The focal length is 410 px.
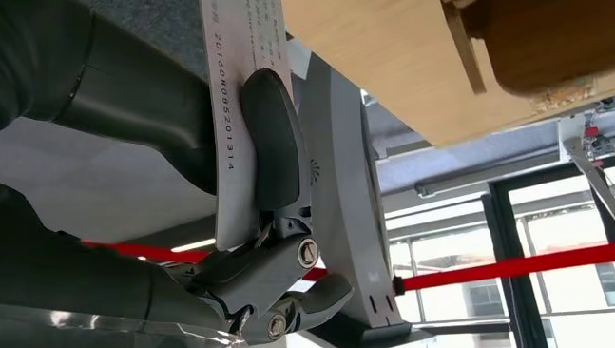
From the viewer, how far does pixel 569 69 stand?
12.2cm

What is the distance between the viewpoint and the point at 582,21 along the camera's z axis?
0.12 meters

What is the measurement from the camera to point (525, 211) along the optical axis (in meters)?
3.12

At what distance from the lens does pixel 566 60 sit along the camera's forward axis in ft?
0.40

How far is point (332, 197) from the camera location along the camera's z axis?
1.19 metres

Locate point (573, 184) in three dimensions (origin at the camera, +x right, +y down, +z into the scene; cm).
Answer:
(187.0, 8.0, 300.4)

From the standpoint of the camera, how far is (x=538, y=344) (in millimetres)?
2781

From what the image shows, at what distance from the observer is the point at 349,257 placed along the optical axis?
3.688 ft

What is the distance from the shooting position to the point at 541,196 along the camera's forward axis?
3.09 metres

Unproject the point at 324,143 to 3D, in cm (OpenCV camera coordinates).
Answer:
(5.0, -9.3, 125.3)

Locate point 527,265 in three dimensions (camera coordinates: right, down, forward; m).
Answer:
(0.646, 0.272, 1.245)

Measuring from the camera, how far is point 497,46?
0.430ft
